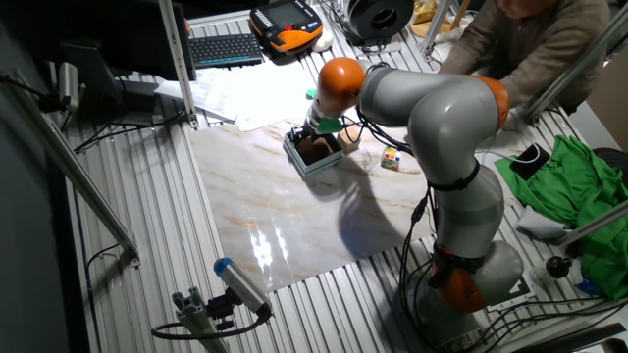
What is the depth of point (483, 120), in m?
0.82
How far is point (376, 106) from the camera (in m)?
0.99
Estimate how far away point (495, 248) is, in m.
1.00
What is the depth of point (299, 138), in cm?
144.3
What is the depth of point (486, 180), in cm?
87.7
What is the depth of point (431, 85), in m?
0.93
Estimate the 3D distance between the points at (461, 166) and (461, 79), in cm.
17.0
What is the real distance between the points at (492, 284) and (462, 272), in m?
0.07
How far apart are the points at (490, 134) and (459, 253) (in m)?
0.26
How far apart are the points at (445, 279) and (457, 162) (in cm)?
27.9
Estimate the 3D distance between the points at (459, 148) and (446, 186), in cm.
9.4
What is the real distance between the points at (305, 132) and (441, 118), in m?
0.66
